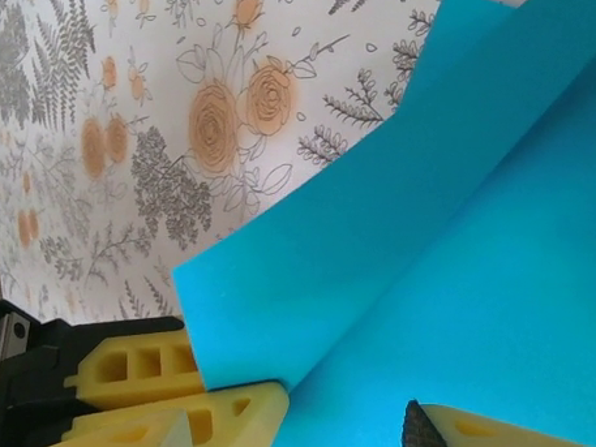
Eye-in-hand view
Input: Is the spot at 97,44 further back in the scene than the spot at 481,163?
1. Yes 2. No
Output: 1
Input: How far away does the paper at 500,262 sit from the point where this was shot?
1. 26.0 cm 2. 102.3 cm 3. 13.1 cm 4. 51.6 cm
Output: 3
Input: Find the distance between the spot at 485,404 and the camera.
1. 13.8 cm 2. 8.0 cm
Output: 1
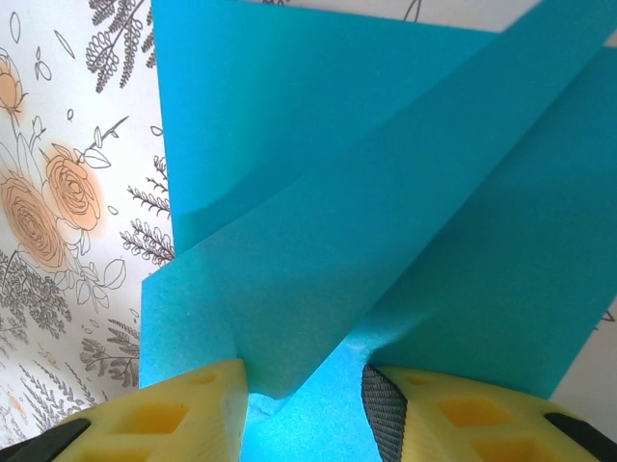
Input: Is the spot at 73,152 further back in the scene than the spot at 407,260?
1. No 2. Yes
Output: 2
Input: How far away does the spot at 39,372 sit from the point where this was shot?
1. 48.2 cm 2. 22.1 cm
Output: 2
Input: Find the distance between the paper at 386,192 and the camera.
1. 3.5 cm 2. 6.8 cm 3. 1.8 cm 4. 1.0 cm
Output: 2
